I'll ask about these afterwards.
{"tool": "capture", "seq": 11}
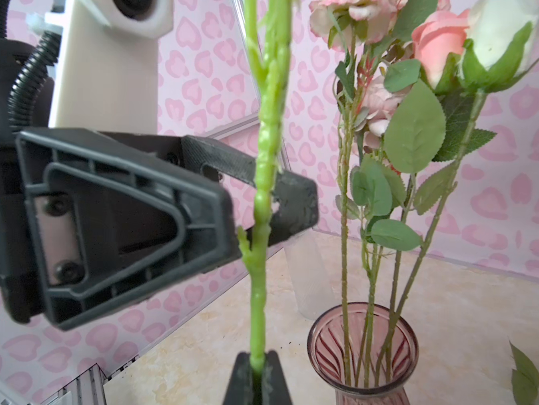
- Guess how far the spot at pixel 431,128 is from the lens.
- about 9.2 inches
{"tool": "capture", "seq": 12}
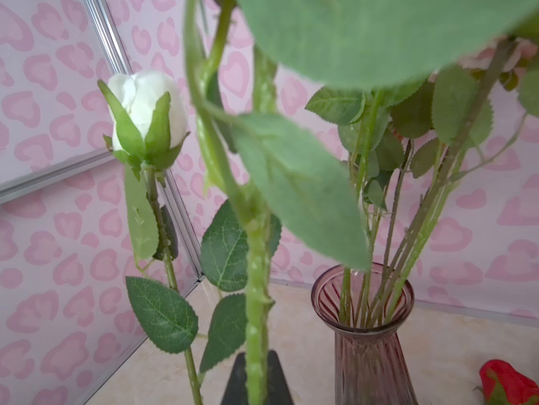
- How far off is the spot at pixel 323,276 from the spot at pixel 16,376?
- about 24.0 inches
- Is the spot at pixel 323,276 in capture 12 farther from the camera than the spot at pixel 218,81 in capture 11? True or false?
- false
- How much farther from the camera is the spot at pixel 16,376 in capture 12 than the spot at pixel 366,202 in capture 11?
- 8.2 inches
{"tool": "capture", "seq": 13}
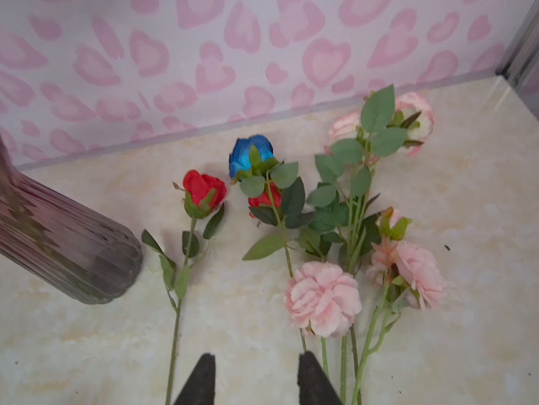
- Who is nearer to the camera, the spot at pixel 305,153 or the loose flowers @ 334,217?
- the loose flowers @ 334,217
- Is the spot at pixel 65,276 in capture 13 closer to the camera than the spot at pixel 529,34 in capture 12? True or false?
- false
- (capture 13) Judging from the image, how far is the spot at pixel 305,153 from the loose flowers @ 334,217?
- about 4.5 inches
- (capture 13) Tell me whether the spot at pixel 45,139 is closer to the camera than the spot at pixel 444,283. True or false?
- false
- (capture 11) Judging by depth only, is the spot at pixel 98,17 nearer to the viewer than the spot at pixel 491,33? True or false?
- true
